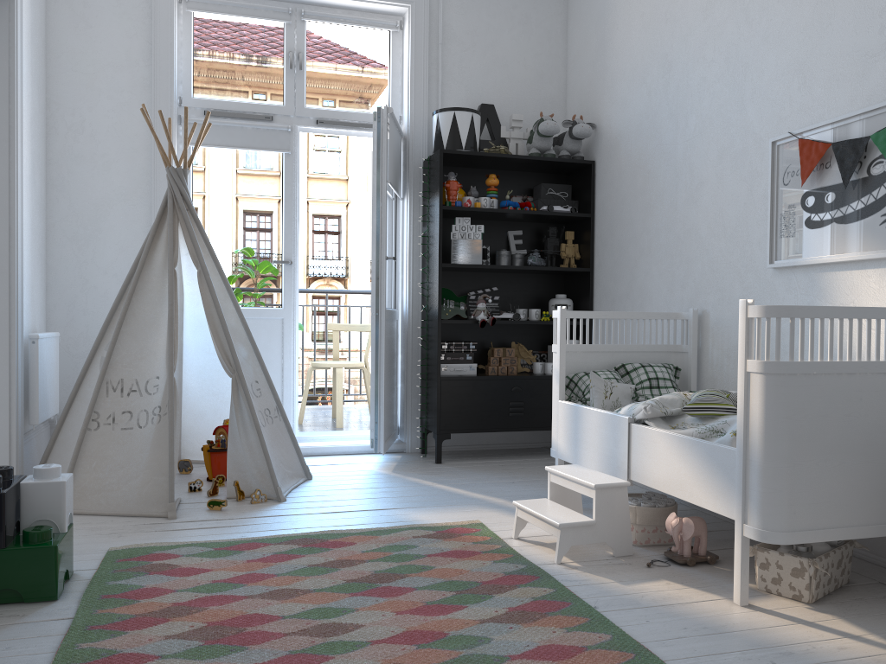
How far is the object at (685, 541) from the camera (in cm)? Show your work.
Opposite edges: (691, 516), (691, 566)
Real size ≈ 16.0 cm
Apparent size = 566 - 516 = 50 px
Focal length ≈ 770 px
Depth = focal length × real size / apparent size = 770 × 16.0 / 50 = 246.4 cm
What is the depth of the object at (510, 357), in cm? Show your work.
Opposite edges: (487, 358), (536, 358)
Real size ≈ 28.1 cm
Apparent size = 536 - 487 = 49 px
Depth = focal length × real size / apparent size = 770 × 28.1 / 49 = 441.6 cm
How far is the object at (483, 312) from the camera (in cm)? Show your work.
Opposite edges: (482, 293), (482, 327)
Real size ≈ 18.3 cm
Apparent size = 327 - 293 = 34 px
Depth = focal length × real size / apparent size = 770 × 18.3 / 34 = 414.4 cm
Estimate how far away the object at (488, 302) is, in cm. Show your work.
Opposite edges: (466, 312), (502, 312)
Real size ≈ 20.6 cm
Apparent size = 502 - 466 = 36 px
Depth = focal length × real size / apparent size = 770 × 20.6 / 36 = 440.6 cm
